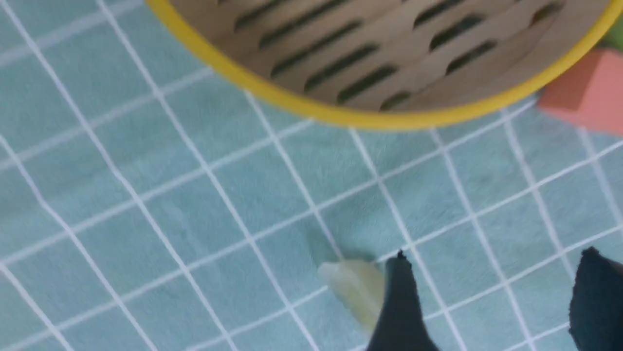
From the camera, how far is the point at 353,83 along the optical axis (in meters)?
0.233

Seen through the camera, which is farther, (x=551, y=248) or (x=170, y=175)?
(x=551, y=248)

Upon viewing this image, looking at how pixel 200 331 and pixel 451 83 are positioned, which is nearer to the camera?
pixel 451 83

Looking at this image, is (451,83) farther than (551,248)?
No

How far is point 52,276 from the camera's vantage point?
0.796 feet

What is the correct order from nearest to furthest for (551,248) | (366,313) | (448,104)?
1. (448,104)
2. (366,313)
3. (551,248)

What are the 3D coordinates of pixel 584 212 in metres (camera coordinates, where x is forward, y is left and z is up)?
(0.274, -0.163, -0.018)

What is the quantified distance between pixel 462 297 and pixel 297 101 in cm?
17.2

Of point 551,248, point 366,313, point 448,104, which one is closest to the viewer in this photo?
point 448,104

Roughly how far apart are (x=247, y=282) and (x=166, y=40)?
0.139 metres

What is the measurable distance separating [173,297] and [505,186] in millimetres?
205

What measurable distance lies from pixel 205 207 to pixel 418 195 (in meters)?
0.123

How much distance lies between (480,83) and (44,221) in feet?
0.794

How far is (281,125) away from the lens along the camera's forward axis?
244 mm

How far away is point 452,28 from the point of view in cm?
23.6

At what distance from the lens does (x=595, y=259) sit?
0.281 m

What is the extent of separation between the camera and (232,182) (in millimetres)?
246

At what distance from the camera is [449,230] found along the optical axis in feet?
0.872

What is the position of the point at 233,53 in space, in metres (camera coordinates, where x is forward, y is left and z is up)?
(0.222, 0.044, 0.065)

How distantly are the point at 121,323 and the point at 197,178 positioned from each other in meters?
0.095

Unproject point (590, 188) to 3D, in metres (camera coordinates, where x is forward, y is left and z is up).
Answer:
(0.272, -0.165, -0.003)

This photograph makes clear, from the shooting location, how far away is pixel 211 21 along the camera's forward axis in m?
0.220

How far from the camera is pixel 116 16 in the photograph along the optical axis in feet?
0.743
